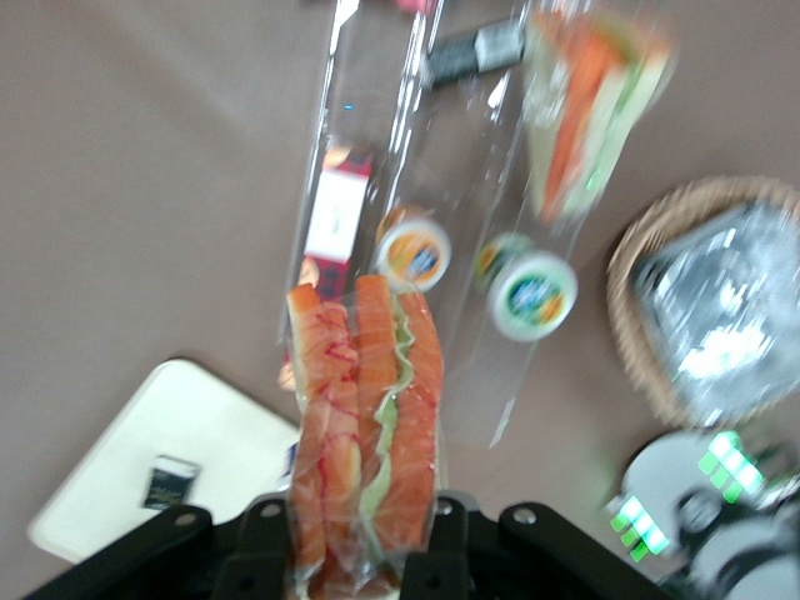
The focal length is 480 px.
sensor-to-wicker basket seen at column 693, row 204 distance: 512 mm.
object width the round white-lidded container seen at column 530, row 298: 64 mm.
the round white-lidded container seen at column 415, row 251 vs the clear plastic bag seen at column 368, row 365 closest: The clear plastic bag.
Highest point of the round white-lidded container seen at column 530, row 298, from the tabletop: 234 mm.
